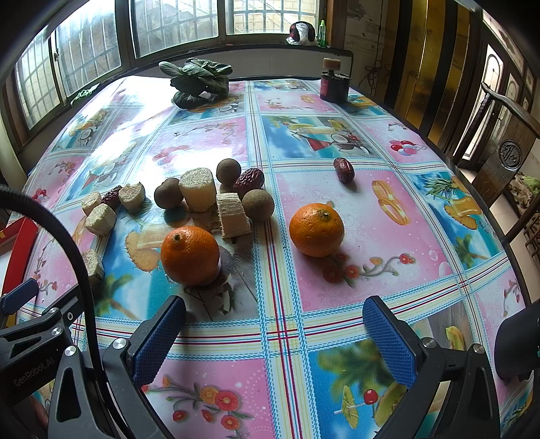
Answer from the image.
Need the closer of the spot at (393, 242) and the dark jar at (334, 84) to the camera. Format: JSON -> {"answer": "spot at (393, 242)"}
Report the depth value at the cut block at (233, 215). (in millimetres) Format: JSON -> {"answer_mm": 124}
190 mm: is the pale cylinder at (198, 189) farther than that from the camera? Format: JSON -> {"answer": false}
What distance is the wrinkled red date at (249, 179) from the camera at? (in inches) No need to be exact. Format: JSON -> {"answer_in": 6}
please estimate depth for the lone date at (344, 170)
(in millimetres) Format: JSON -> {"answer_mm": 168}
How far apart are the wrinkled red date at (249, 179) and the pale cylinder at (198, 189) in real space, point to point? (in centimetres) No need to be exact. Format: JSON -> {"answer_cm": 4}
